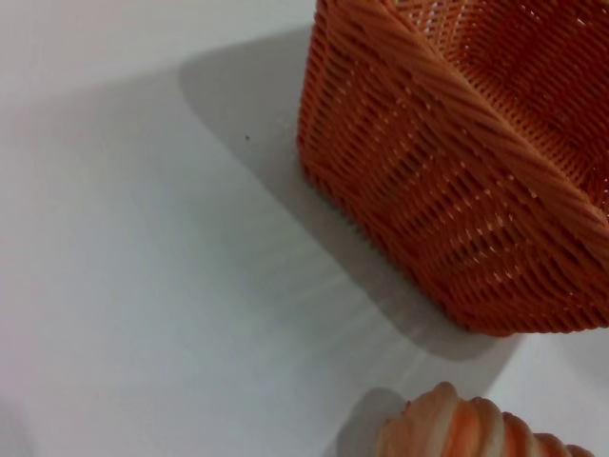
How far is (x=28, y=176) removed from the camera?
21.7cm

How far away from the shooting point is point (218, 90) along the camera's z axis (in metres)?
0.30

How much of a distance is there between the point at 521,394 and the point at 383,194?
11.4 cm

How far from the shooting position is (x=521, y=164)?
18.8 cm

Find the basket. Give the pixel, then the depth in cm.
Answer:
[458,181], 21.4 cm

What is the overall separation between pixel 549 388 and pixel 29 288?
233 mm

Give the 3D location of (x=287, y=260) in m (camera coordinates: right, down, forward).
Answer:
(-0.004, 0.013, 0.251)

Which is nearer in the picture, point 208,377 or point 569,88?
point 208,377

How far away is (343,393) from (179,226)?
93 millimetres

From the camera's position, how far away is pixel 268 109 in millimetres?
307

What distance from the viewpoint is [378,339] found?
0.25 metres

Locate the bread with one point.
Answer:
[480, 431]

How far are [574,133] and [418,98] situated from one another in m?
0.26

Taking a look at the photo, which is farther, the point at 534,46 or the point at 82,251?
the point at 534,46

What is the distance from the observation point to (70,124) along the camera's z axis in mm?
240

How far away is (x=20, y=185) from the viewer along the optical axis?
0.698 feet

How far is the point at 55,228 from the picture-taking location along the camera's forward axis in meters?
0.21

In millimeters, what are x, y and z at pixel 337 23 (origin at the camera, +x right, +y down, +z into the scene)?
(14, -76, 213)
